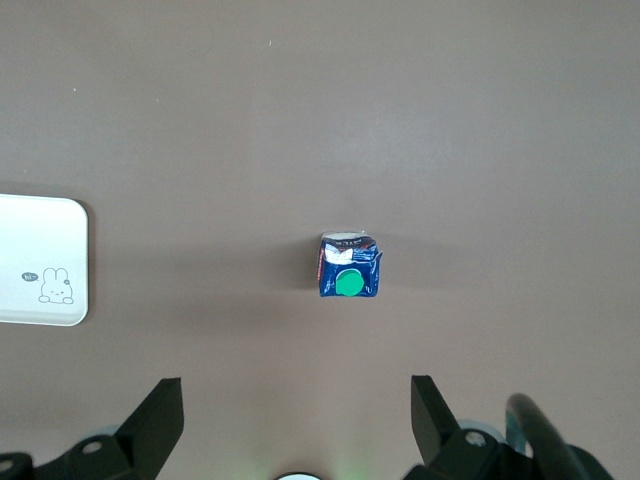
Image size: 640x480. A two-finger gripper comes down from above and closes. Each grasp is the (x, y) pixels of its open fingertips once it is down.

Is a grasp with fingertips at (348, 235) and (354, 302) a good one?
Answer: Yes

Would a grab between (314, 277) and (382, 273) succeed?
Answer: Yes

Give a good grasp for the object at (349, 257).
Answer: [[313, 269], [386, 269]]

